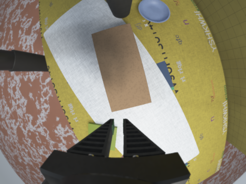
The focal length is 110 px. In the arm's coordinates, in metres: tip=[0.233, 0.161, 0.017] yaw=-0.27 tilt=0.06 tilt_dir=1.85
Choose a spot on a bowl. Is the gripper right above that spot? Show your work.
Bowl: pixel (154, 10)
Where the gripper would land: (121, 108)
Error right in the picture ≈ 0.090 m
Error up in the picture ≈ 0.248 m
Picture right, in the arm's axes = (cos(yaw), sin(yaw)) = (cos(-0.27), sin(-0.27)) = (0.964, -0.267)
Picture up, in the arm's axes = (-sin(yaw), cos(yaw)) = (0.267, 0.964)
Move = error right · picture right + error up · picture up = 0.090 · (0.964, -0.267) + 0.248 · (0.267, 0.964) = (0.153, 0.215) m
Target = tip + move = (0.233, 0.161) + (0.153, 0.215) = (0.386, 0.376) m
Length of the move = √(0.153² + 0.215²) = 0.264 m
Lined up (within 0.02 m)? 0.264 ≥ 0.02, so no
